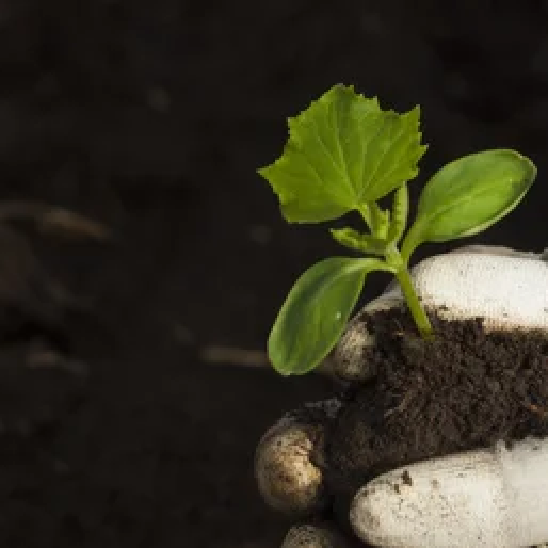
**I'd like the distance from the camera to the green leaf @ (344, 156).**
About 56.3 centimetres from the camera.

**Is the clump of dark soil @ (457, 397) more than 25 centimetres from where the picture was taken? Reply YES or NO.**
YES

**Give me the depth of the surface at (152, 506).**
Somewhere near 84.4 centimetres.

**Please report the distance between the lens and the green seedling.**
57.0 centimetres.

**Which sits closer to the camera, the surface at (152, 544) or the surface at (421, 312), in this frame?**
The surface at (421, 312) is closest.

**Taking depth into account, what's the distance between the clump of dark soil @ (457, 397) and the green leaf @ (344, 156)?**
Just about 7.2 centimetres.

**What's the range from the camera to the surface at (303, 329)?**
57.7 centimetres or so.

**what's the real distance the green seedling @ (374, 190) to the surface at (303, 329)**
About 4.0 centimetres apart.

